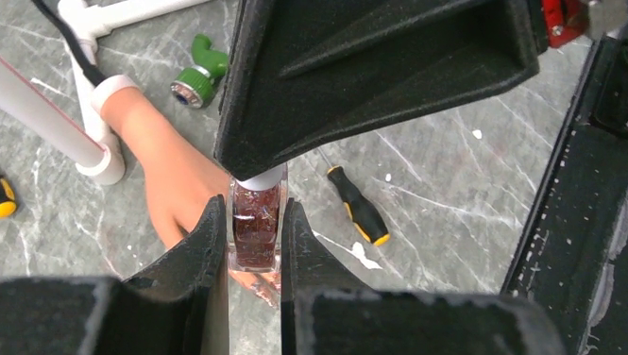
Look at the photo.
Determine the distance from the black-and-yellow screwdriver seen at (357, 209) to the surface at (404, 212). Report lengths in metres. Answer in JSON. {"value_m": 0.053}
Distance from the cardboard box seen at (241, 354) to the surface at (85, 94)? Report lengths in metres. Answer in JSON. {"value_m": null}
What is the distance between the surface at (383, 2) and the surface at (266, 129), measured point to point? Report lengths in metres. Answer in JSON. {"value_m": 0.042}
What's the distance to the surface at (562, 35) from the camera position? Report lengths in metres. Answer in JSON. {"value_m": 0.086}
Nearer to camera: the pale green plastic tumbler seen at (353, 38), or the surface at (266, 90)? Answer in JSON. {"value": null}
